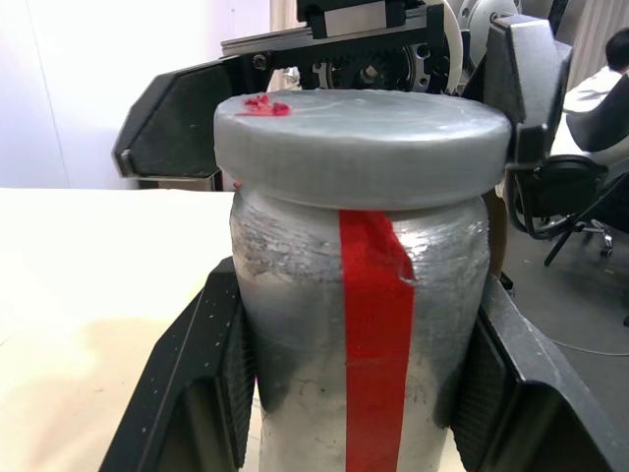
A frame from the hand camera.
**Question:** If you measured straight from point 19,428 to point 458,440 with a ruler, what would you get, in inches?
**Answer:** roughly 10 inches

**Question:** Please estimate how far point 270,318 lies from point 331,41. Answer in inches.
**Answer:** It's about 3 inches.

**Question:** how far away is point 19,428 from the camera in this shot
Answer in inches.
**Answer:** I'd estimate 9 inches.

